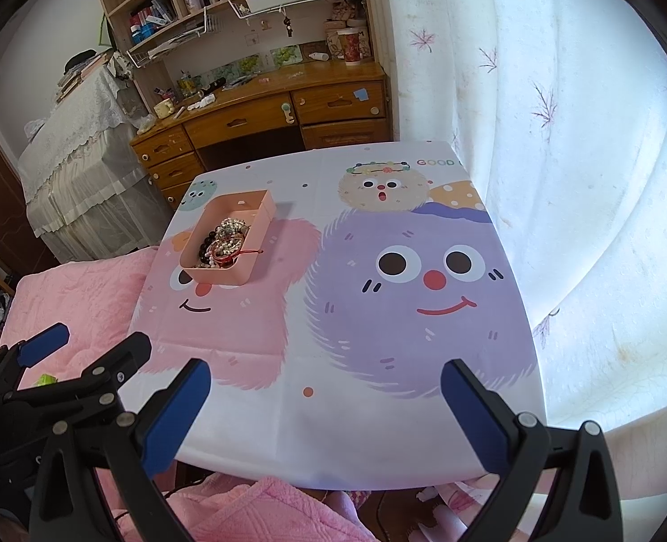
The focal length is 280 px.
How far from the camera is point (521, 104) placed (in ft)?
0.750

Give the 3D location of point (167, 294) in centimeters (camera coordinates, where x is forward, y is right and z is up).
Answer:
(43.5, -30.4, -4.0)

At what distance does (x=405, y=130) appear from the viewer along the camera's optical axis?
645mm

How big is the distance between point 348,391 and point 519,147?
377 mm

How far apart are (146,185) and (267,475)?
1.509 meters

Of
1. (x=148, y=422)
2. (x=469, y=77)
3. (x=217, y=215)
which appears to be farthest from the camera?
(x=217, y=215)

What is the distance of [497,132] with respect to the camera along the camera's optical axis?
0.309 metres

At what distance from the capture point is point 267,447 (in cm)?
27.3

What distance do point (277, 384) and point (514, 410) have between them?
11.86 inches

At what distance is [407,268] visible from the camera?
0.388 meters

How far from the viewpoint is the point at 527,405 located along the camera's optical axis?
0.245 m

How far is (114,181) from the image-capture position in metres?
1.010

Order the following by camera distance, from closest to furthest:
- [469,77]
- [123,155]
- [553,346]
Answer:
1. [553,346]
2. [469,77]
3. [123,155]

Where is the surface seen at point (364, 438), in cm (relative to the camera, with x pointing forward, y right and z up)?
(26.7, 3.6, -18.9)

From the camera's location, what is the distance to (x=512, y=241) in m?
0.350

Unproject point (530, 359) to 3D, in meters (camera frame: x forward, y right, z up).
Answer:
(0.277, 0.260, -0.113)

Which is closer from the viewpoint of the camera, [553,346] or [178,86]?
[553,346]

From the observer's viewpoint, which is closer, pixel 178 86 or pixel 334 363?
pixel 334 363

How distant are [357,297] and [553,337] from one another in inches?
10.59

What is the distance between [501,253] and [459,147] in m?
0.264

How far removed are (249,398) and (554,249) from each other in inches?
16.41

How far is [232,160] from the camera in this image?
131.0 centimetres

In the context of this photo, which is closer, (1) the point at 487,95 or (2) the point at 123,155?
(1) the point at 487,95
